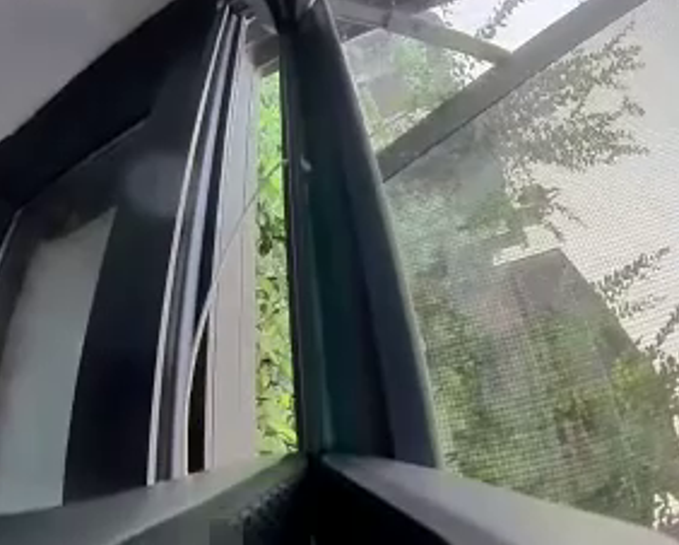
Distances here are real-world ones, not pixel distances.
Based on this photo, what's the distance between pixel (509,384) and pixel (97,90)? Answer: Roughly 701 mm.
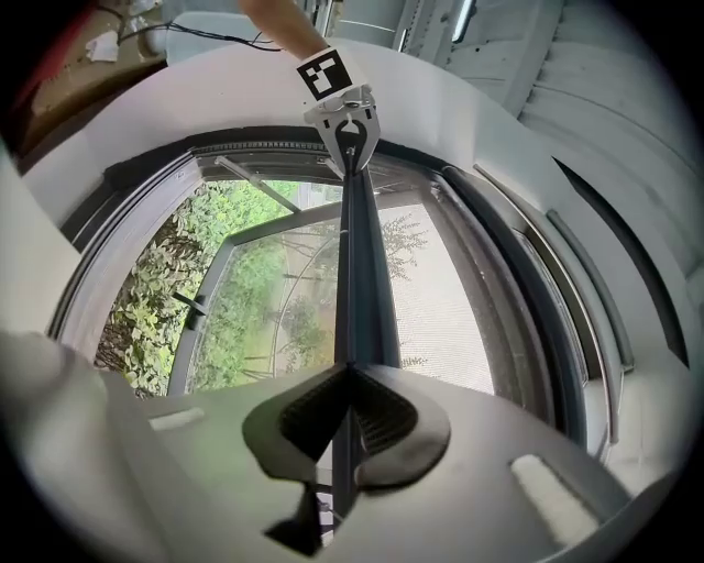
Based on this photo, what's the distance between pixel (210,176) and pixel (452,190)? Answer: Roughly 741 mm.
